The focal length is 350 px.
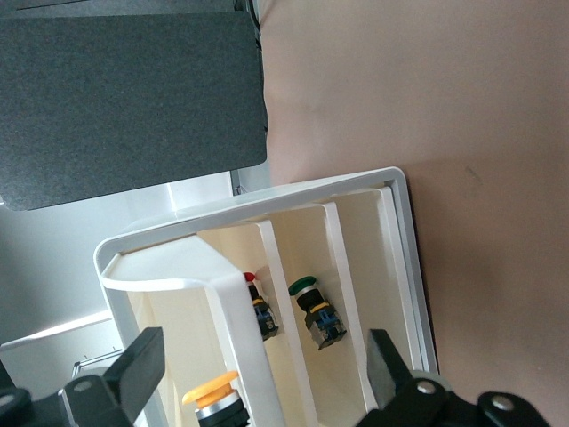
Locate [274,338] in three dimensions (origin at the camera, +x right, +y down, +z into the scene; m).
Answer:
(-0.015, 0.139, 0.393)

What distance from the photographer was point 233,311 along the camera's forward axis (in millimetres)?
136

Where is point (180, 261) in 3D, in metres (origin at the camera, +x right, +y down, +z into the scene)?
(-0.059, 0.024, 0.191)

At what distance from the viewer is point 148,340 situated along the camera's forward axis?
13.6cm

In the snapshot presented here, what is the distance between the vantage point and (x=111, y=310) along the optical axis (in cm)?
26.2

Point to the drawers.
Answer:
(293,294)

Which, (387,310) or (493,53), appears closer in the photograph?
(493,53)

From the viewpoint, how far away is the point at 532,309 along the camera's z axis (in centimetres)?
25.8

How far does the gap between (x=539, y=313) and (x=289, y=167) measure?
471 mm

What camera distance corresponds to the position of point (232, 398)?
218 millimetres

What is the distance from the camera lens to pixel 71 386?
0.337 feet

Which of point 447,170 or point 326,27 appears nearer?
point 447,170

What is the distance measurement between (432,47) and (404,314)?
10.27 inches

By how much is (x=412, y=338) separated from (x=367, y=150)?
0.716ft

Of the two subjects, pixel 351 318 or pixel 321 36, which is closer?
pixel 351 318

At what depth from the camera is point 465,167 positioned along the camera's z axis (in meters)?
0.286

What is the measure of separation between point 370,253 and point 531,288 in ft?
0.520

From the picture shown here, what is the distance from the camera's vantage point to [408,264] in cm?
36.0
